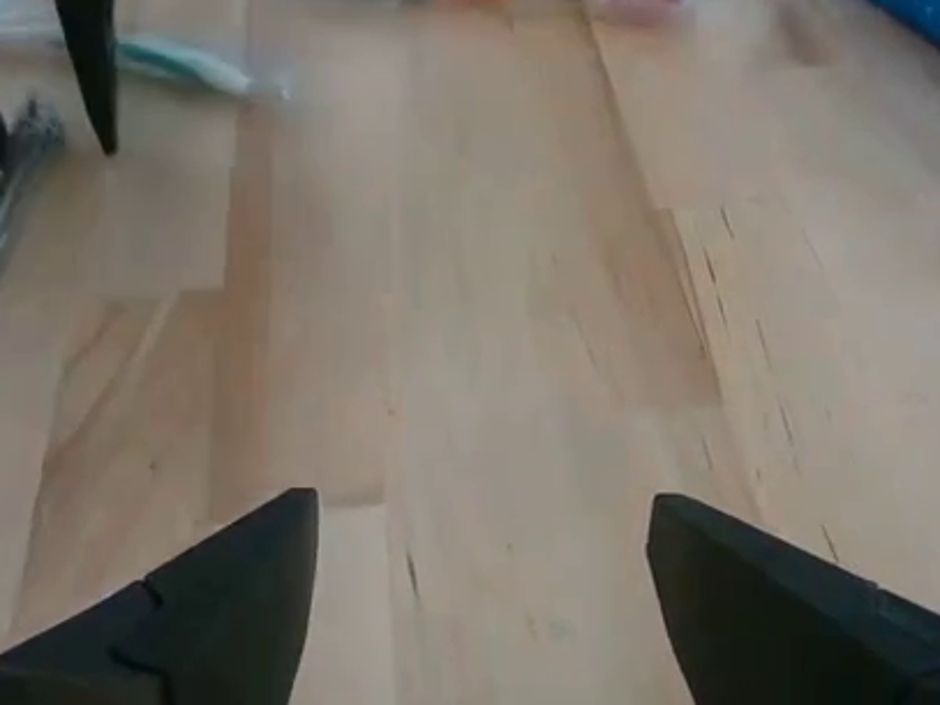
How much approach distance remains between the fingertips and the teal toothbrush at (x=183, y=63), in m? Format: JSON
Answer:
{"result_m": 0.210}
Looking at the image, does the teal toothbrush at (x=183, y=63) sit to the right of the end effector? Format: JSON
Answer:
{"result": false}
